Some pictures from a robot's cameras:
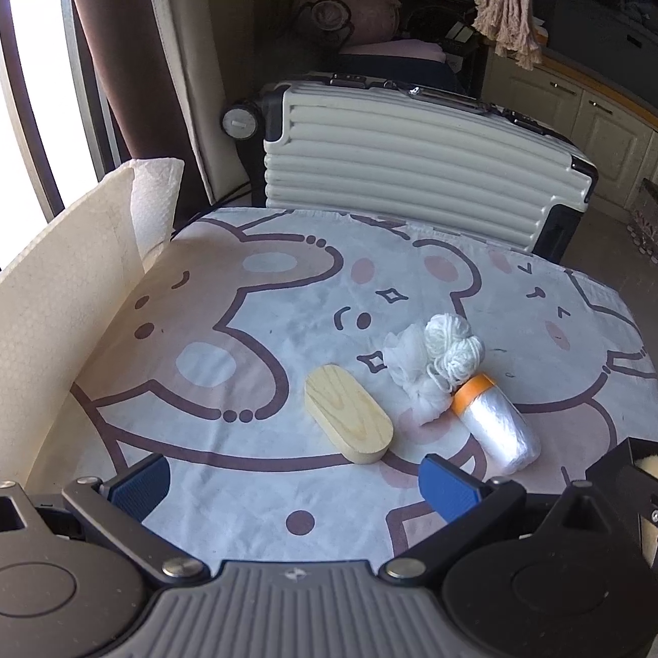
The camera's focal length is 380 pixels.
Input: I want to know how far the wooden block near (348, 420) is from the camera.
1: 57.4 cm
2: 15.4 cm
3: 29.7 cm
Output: 3
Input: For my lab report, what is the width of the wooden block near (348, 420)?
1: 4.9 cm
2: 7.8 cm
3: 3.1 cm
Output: 1
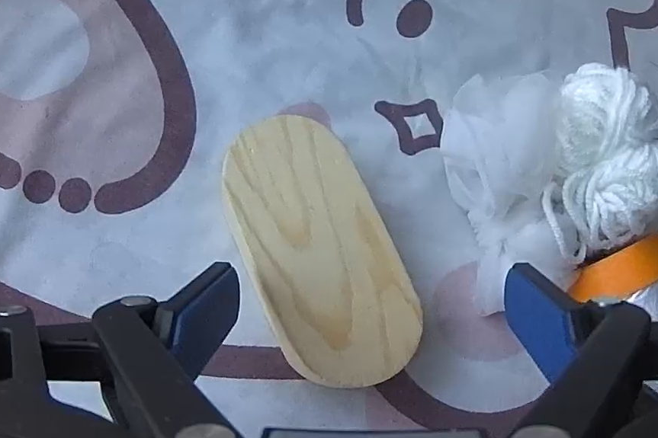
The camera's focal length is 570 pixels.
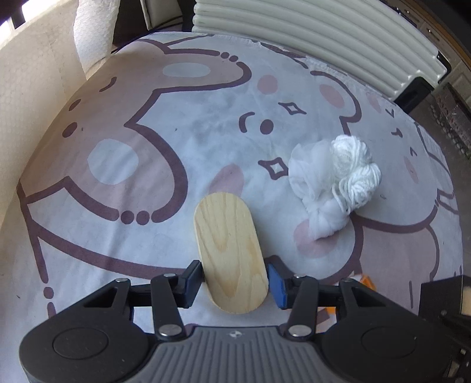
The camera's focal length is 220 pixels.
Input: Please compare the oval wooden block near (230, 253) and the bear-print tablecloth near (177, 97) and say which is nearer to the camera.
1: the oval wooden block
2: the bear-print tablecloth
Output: 1
